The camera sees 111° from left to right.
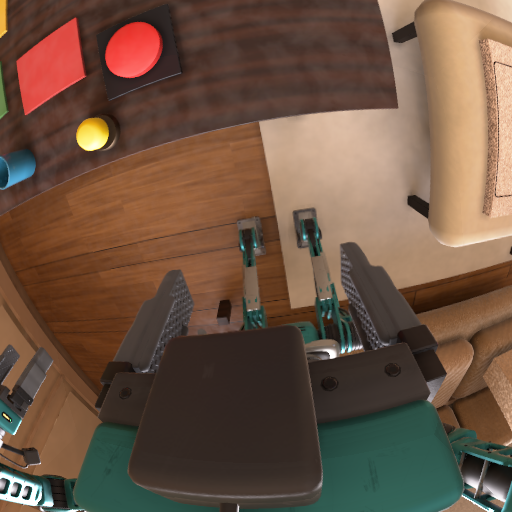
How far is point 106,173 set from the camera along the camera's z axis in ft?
3.848

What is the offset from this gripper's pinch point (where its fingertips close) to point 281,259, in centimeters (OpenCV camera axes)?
(13.3, 0.7, 124.7)

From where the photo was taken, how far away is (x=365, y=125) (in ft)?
3.410

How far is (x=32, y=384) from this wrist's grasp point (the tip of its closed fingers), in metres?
0.345

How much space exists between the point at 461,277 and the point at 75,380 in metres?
3.338

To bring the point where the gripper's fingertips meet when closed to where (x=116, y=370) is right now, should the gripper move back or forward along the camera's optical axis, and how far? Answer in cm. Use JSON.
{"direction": "back", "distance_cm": 7.1}

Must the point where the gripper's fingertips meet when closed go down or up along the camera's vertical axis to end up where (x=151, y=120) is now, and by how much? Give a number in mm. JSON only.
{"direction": "up", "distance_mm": 242}

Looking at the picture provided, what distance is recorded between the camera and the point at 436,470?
0.106ft

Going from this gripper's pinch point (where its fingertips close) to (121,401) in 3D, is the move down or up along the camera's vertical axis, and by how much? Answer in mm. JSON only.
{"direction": "down", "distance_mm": 32}

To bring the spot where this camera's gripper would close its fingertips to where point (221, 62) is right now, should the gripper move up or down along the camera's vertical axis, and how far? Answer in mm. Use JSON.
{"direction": "up", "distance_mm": 319}

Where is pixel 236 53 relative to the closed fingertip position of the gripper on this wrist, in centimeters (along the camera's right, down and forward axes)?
(-3.5, -33.2, 17.2)

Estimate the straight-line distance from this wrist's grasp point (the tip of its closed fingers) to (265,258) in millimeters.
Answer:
1247

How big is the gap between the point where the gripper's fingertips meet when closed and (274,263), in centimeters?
126.4

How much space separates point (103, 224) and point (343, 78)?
140.0 centimetres

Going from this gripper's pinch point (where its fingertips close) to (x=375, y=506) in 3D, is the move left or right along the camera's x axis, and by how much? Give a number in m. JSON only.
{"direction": "right", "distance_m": 0.019}

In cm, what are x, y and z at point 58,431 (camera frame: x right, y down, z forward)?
(-172.5, 153.3, 147.3)

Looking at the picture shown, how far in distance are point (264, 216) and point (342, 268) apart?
115.8 centimetres

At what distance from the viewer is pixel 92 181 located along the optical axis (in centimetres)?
119.0

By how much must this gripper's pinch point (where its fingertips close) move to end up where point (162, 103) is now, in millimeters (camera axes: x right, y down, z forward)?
(-159, -265, 210)

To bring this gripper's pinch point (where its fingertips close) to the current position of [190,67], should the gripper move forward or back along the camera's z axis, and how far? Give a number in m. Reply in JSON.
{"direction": "forward", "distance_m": 0.182}
